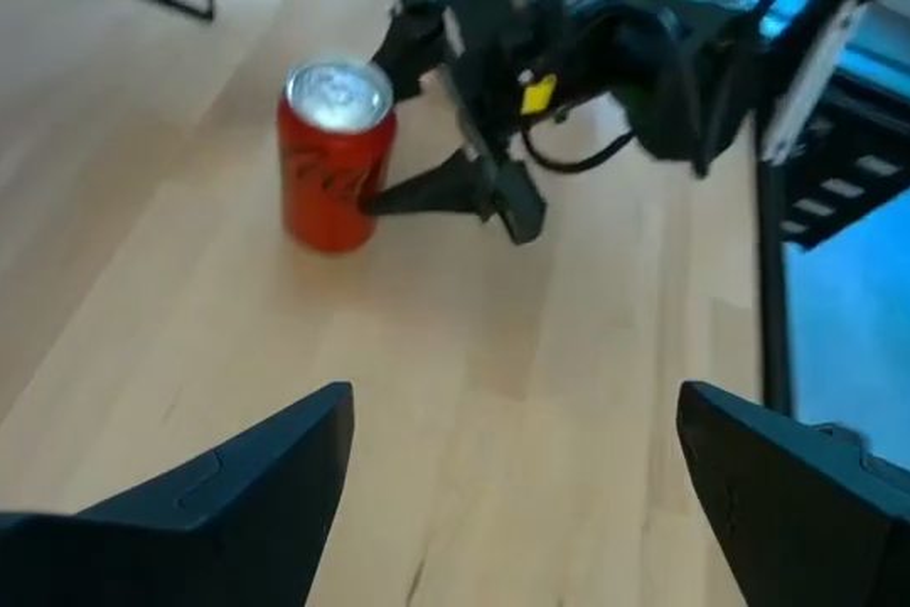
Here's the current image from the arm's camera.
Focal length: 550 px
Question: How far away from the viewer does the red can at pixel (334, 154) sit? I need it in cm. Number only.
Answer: 28.3

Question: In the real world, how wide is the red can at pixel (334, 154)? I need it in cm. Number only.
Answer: 5.8

